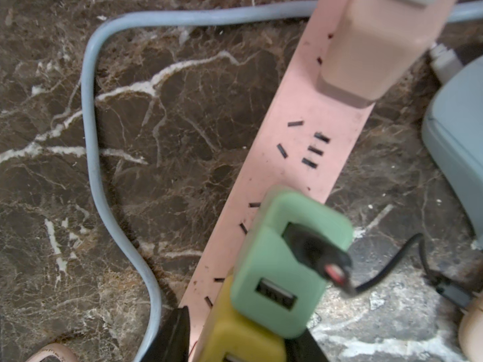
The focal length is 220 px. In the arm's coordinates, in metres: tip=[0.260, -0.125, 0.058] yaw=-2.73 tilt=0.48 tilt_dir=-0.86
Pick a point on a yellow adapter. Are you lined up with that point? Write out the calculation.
Yellow adapter: at (236, 361)
Where the gripper would land: (232, 320)
Gap right in the picture ≈ 0.005 m
Gap up in the picture ≈ 0.002 m
Picture right, in the arm's axes = (cos(yaw), sin(yaw)) = (cos(-2.73), sin(-2.73)) = (-0.916, -0.400)
Picture up, in the arm's axes = (-sin(yaw), cos(yaw)) = (0.400, -0.916)
Move = gap right · picture right + gap up · picture up = 0.005 · (-0.916, -0.400) + 0.002 · (0.400, -0.916) = (-0.004, -0.004) m
Target = tip + move = (0.260, -0.125) + (-0.004, -0.004) = (0.256, -0.129) m
Length of the move = √((-0.004)² + (-0.004)²) = 0.006 m
Lined up (within 0.02 m)? 0.006 < 0.02, so yes
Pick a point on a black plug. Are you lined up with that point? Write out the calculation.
Black plug: at (313, 250)
Where the gripper would land: (232, 320)
Gap right in the picture ≈ 0.026 m
Gap up in the picture ≈ 0.037 m
Picture right, in the arm's axes = (cos(yaw), sin(yaw)) = (cos(-2.73), sin(-2.73)) = (-0.916, -0.400)
Picture up, in the arm's axes = (-sin(yaw), cos(yaw)) = (0.400, -0.916)
Move = gap right · picture right + gap up · picture up = 0.026 · (-0.916, -0.400) + 0.037 · (0.400, -0.916) = (-0.009, -0.044) m
Target = tip + move = (0.260, -0.125) + (-0.009, -0.044) = (0.251, -0.169) m
Length of the move = √((-0.009)² + (-0.044)²) = 0.045 m
Lined up (within 0.02 m)? 0.045 ≥ 0.02, so no
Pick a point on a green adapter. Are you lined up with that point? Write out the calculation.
Green adapter: at (282, 257)
Where the gripper would land: (232, 320)
Gap right in the picture ≈ 0.020 m
Gap up in the picture ≈ 0.033 m
Picture right, in the arm's axes = (cos(yaw), sin(yaw)) = (cos(-2.73), sin(-2.73)) = (-0.916, -0.400)
Picture up, in the arm's axes = (-sin(yaw), cos(yaw)) = (0.400, -0.916)
Move = gap right · picture right + gap up · picture up = 0.020 · (-0.916, -0.400) + 0.033 · (0.400, -0.916) = (-0.005, -0.038) m
Target = tip + move = (0.260, -0.125) + (-0.005, -0.038) = (0.255, -0.163) m
Length of the move = √((-0.005)² + (-0.038)²) = 0.038 m
Lined up (within 0.02 m)? 0.038 ≥ 0.02, so no
